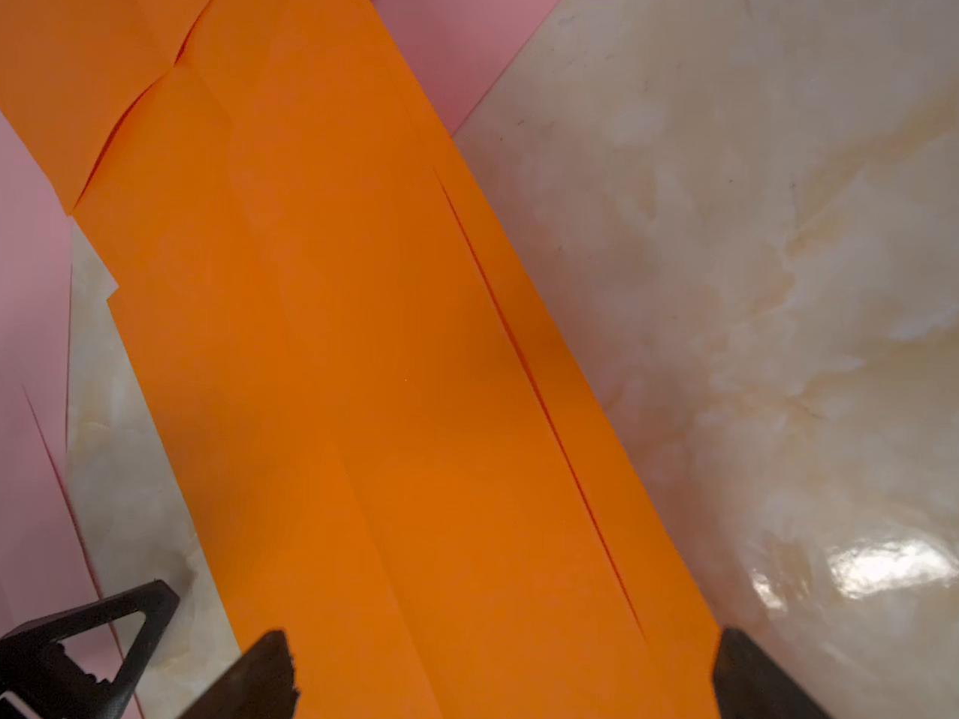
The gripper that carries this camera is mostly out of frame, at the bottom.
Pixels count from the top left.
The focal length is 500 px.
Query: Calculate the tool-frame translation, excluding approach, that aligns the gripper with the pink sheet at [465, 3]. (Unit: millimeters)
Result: Go 14 mm to the left and 118 mm up.
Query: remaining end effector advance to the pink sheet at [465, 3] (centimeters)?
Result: 14.2 cm forward.
